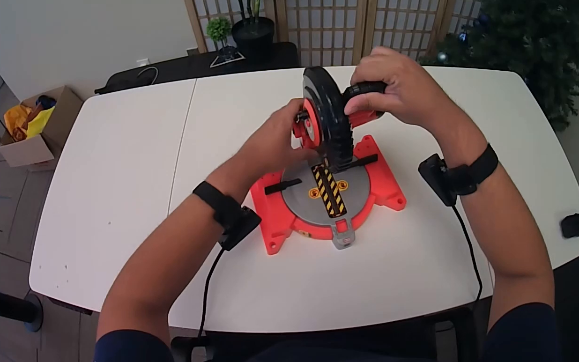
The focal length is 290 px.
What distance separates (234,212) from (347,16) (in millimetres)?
1146

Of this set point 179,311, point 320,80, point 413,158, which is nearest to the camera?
point 320,80

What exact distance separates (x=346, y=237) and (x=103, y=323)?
369mm

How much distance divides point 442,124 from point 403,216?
0.263 metres

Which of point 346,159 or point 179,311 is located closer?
point 346,159

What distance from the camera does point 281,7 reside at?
1102mm

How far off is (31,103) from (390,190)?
227.7 cm

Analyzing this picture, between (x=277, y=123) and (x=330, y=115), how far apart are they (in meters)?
0.113

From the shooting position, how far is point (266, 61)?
117.6 cm

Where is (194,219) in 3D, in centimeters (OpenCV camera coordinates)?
(-11.2, 4.7, 32.5)

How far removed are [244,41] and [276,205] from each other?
0.898 m

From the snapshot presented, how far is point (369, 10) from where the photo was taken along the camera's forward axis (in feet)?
3.581

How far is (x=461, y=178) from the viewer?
294 millimetres

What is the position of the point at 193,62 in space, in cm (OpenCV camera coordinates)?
(-44.4, -53.1, 117.8)

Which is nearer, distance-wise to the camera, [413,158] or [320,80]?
[320,80]

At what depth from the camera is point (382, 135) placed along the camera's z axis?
1.864ft

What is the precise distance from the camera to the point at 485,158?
0.902 feet

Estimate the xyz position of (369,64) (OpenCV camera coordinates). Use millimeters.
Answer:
(86, -124, 282)

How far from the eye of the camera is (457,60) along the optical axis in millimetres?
979

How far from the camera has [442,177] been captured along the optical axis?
0.332 meters

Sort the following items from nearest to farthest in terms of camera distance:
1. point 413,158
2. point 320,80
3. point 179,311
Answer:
point 320,80 → point 179,311 → point 413,158

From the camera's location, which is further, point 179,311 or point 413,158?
point 413,158

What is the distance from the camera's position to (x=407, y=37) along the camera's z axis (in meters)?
1.228
